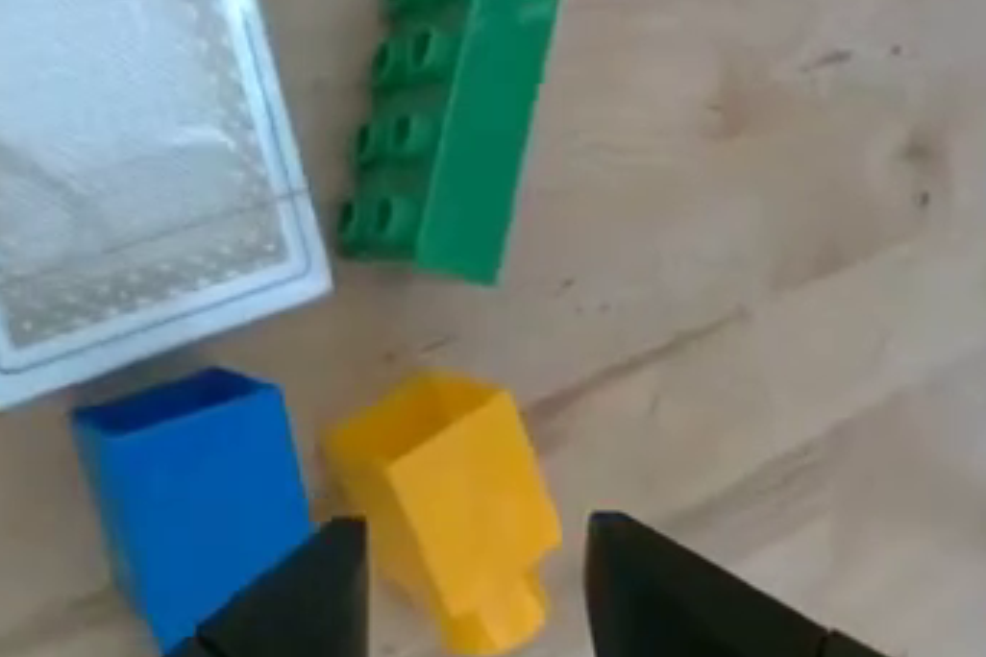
<question>Which of the blue brick at 194,494 or the green brick at 448,105 would a right-to-left scan of the image pass over second?</question>
<answer>The blue brick.</answer>
<question>Rotate the picture so its left edge becomes the top. Is the blue brick at 194,494 now below or above the yellow brick at 445,502?</question>
<answer>Above.</answer>
